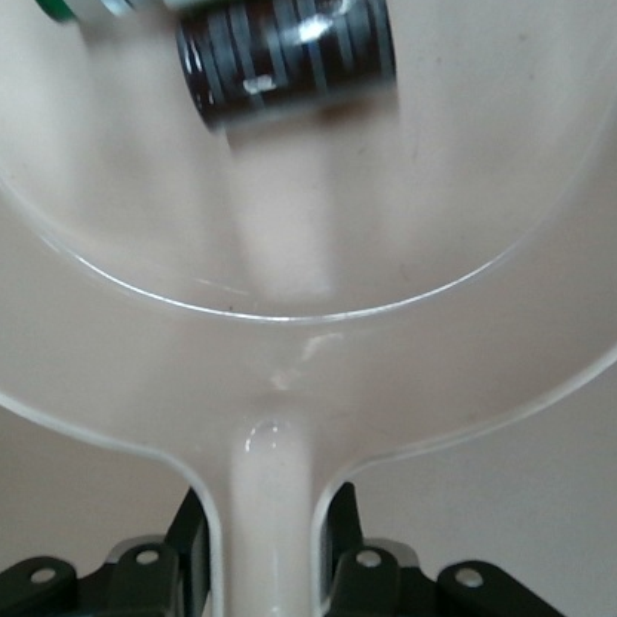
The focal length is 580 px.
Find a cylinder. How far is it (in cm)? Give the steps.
Position in the image: (289, 48)
Opposite edges: (186, 79), (388, 19)
Size in the image = sqrt((388 - 186)**2 + (79 - 19)**2) = 211 px
Real size ~ 5.7 cm
Distance = focal length * real size / size in the image = 580 * 5.7 / 211 = 15.7 cm
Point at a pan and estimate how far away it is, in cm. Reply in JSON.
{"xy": [273, 239], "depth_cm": 17.6}
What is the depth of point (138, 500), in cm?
45.3
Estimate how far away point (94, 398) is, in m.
0.145
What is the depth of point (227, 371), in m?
0.166
